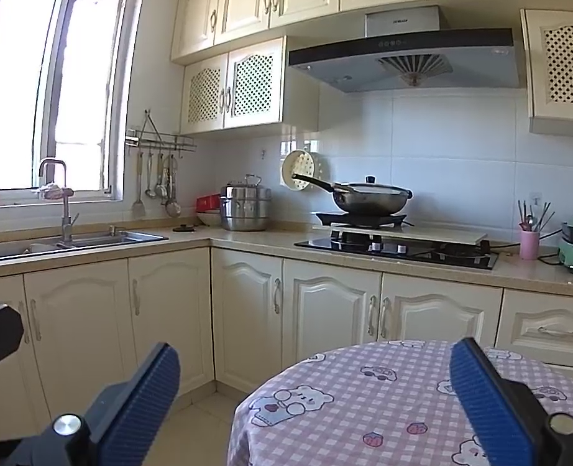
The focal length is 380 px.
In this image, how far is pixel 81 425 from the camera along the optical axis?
7.2cm

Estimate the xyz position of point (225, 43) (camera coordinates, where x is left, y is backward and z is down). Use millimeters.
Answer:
(327, -1806, -980)

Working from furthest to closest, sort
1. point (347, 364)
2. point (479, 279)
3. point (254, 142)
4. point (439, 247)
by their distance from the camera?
1. point (254, 142)
2. point (439, 247)
3. point (479, 279)
4. point (347, 364)

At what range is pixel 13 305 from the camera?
0.97 m

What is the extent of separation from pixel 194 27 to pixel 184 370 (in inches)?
70.79

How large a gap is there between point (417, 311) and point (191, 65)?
1846 mm

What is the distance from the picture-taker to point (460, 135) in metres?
1.55

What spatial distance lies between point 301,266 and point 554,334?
0.91 meters

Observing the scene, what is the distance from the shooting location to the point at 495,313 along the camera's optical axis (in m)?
1.01

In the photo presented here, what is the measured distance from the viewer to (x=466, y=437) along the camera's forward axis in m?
0.40

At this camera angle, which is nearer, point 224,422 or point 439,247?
point 439,247

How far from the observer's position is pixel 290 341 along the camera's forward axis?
4.857 feet

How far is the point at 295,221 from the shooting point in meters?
2.10

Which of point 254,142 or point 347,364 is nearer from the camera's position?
point 347,364

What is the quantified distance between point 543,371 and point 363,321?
763mm

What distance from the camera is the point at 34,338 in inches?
40.67

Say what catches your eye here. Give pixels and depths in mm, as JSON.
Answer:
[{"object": "pink checked tablecloth", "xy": [372, 449], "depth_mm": 402}]

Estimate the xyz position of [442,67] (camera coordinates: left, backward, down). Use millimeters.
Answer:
(-601, -1313, -654)
